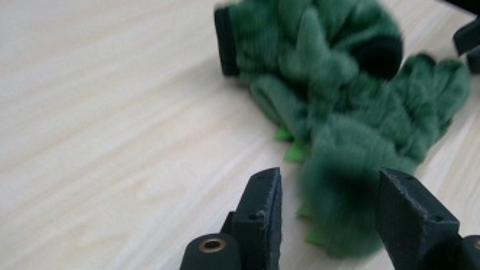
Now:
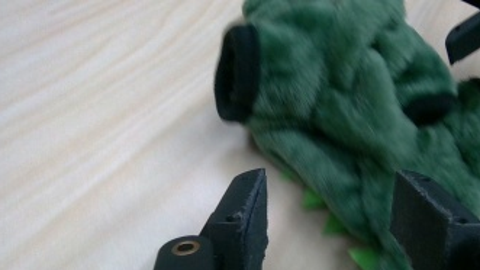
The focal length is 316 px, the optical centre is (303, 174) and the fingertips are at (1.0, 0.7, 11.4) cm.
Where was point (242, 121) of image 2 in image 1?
[236, 75]
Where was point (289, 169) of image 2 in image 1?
[270, 108]
